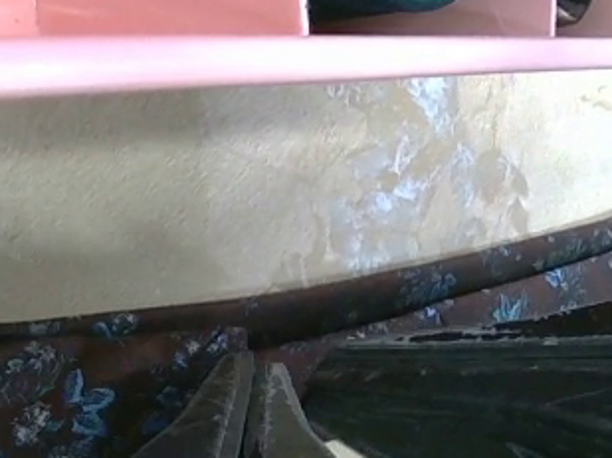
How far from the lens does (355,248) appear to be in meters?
0.223

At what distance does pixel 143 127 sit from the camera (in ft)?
0.564

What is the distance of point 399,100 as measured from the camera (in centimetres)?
22.9

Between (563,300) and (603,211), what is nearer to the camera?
(563,300)

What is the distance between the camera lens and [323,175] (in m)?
0.211

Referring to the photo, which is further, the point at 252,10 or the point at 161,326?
the point at 161,326

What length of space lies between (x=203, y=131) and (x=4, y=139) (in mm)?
48

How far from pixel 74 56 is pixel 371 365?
8.3 centimetres

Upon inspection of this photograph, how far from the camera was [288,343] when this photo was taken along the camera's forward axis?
0.201 meters

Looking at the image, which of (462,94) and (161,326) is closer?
(161,326)

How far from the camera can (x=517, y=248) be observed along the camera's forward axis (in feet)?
0.912

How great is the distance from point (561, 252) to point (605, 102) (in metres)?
0.068

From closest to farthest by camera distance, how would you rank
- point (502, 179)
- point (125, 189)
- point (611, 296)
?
1. point (125, 189)
2. point (502, 179)
3. point (611, 296)

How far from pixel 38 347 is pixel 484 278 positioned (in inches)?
6.13

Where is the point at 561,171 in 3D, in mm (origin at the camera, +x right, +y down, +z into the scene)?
(97, -22, 296)

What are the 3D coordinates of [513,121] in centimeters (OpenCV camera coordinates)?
(7.2, -3.7, 27.1)

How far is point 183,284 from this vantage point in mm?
183

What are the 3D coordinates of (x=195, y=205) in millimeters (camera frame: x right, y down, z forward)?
(-26, -6, 183)

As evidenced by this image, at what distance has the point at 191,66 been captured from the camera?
0.261 ft

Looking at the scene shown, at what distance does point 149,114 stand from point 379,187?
7.9cm

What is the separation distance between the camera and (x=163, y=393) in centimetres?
16.9

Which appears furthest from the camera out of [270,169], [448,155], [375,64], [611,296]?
[611,296]

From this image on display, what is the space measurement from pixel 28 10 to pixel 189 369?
3.27 inches
